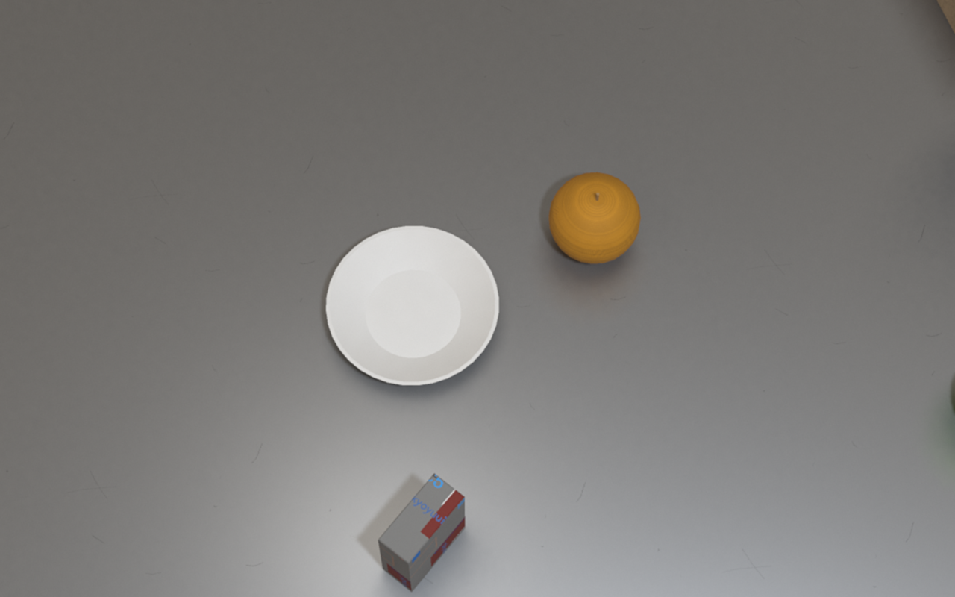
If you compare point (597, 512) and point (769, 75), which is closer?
point (597, 512)

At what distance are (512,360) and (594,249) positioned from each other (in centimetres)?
11.3

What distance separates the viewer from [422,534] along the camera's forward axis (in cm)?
143.9

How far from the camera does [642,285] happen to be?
5.287 ft

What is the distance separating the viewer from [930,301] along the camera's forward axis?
1.606 meters

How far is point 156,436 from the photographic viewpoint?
1559 millimetres

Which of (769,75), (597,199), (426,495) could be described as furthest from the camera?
(769,75)

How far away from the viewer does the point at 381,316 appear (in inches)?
62.82

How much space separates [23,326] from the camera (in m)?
1.596

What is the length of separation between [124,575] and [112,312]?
22.5 cm

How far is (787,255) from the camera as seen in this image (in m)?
1.623

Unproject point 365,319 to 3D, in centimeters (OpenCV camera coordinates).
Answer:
(-9.2, 1.8, 159.4)

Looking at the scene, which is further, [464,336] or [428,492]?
[464,336]

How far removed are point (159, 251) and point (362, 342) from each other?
0.194 metres

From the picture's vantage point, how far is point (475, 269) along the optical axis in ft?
5.237

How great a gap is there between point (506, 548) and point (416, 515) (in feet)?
0.358

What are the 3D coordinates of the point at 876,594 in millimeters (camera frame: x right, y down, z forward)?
(311, 231, 1509)
